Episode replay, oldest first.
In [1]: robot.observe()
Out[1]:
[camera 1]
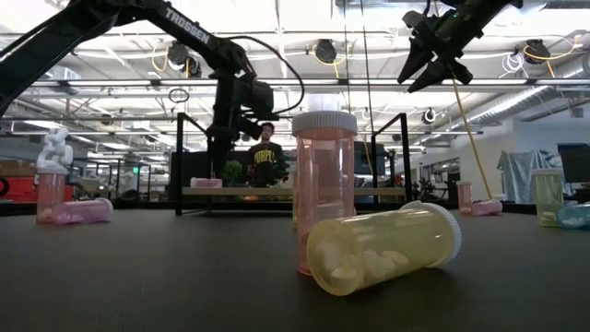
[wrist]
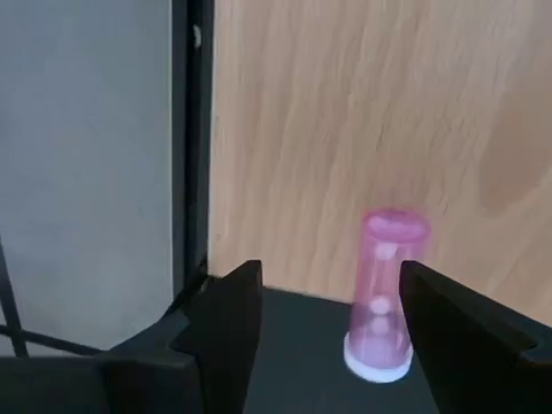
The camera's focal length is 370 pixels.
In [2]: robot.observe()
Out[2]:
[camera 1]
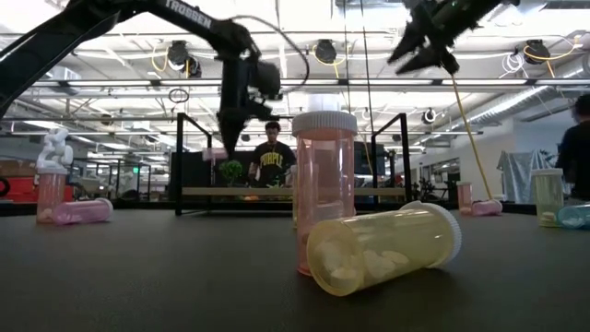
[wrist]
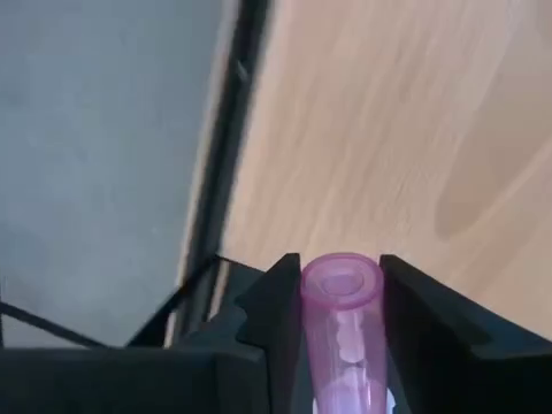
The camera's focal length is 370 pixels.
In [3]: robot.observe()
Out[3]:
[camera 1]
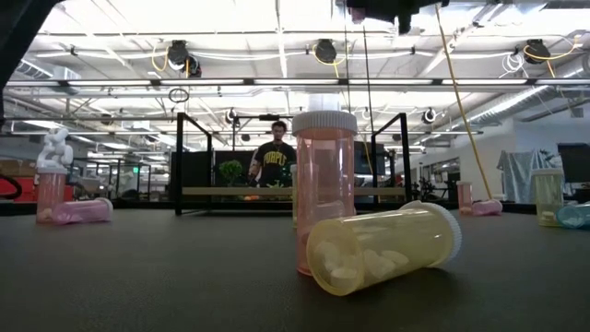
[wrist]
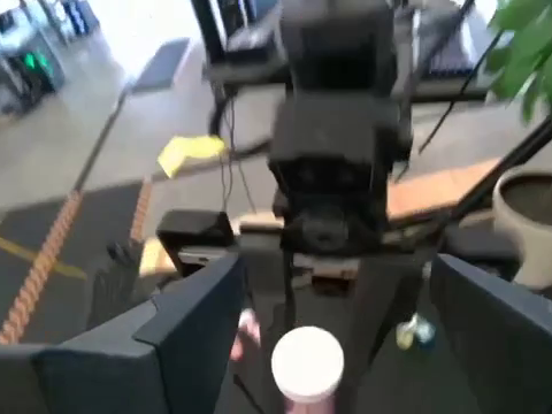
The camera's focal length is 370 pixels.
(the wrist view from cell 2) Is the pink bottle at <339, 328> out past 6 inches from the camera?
No.
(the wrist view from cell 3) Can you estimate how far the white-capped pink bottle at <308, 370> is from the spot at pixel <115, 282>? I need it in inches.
42.8 inches.
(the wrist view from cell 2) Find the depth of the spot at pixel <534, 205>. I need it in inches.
6.0 inches.
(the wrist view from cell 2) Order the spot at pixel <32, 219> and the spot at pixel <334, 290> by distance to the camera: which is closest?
The spot at pixel <334, 290>.
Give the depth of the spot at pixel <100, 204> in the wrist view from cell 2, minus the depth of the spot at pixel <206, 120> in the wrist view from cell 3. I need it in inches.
-73.3 inches.
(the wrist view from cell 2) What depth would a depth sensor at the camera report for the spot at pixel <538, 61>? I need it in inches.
5.4 inches.
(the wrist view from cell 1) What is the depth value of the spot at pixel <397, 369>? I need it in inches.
5.6 inches.
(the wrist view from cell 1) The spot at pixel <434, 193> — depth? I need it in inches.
4.7 inches.
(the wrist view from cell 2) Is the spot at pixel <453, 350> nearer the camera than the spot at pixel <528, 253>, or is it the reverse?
The spot at pixel <453, 350>.
